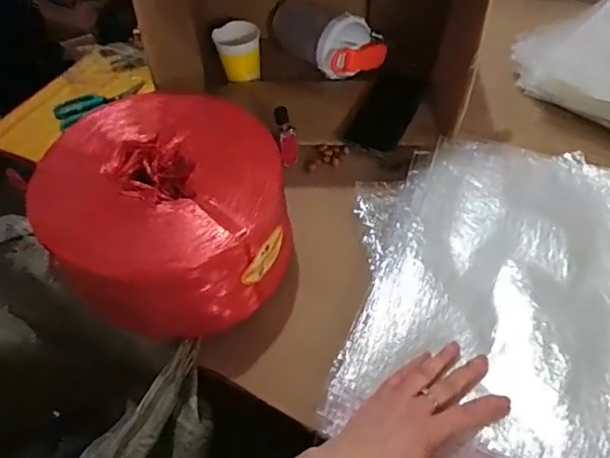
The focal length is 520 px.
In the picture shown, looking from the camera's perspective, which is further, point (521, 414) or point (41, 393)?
point (41, 393)

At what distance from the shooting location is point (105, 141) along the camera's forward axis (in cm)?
58.4

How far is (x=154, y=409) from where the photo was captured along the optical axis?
1.695ft

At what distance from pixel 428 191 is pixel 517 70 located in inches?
12.84

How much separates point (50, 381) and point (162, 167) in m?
0.40

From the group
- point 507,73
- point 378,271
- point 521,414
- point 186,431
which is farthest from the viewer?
point 507,73

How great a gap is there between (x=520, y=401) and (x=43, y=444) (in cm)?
67.9

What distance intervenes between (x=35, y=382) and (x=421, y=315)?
561 mm

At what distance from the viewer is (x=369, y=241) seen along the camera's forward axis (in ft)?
2.05

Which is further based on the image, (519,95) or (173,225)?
(519,95)

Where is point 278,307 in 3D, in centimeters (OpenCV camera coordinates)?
(-2.9, 8.7, 57.6)

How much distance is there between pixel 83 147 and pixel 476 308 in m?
0.46

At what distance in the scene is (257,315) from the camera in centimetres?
58.0

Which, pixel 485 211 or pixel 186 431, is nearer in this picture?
pixel 186 431

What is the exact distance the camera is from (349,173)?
0.72m

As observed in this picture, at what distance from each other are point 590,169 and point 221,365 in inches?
19.54

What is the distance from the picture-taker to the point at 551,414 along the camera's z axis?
464mm

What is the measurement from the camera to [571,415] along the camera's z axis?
0.46m

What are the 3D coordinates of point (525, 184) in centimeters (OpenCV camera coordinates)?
(26.5, -5.3, 62.6)

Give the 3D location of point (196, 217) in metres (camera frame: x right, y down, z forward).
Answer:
(-0.105, -0.011, 0.505)

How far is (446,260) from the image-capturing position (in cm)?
57.0

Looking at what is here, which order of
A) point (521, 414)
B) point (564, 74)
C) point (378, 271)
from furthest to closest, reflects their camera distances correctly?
point (564, 74), point (378, 271), point (521, 414)

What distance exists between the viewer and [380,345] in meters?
0.52
